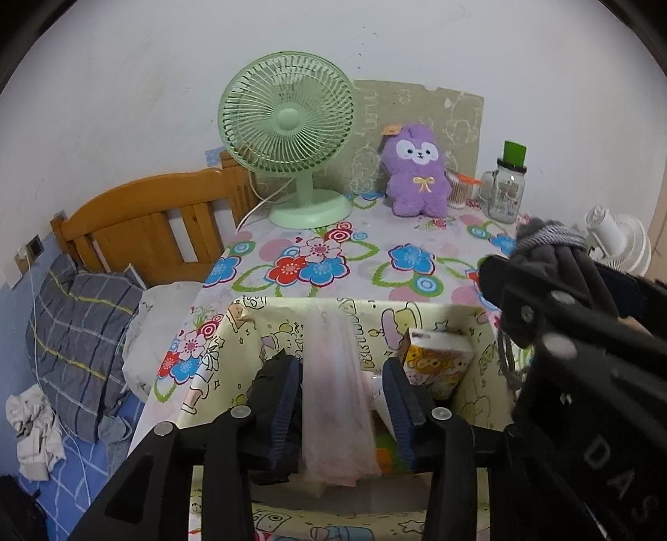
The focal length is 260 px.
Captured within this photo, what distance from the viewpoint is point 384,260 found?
1.302 ft

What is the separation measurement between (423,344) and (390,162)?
1.445 ft

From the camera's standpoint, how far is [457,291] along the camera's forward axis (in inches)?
13.06

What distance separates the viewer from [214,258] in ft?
2.384

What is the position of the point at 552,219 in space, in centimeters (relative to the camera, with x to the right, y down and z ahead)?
(69.8, -18.6, 62.3)

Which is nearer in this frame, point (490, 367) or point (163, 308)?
point (490, 367)

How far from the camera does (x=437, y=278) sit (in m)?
0.358

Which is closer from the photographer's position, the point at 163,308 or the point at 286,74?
the point at 286,74

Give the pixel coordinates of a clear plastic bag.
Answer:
[335, 405]

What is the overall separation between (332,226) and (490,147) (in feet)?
1.528

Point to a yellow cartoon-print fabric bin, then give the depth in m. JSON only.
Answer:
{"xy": [425, 310], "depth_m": 0.180}

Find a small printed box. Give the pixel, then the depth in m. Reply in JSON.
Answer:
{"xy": [438, 359], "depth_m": 0.166}

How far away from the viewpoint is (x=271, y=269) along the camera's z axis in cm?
39.4

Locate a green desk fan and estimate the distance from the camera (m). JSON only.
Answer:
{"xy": [292, 140], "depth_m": 0.360}

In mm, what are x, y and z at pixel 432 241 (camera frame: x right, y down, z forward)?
(173, -53, 437)

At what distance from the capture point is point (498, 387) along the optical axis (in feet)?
0.412

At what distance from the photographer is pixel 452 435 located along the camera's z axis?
60 mm

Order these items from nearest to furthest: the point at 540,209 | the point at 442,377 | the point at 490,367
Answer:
the point at 490,367, the point at 442,377, the point at 540,209

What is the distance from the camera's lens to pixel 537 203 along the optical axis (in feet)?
1.977

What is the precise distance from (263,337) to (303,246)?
0.816 feet

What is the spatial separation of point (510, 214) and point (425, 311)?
0.472 meters
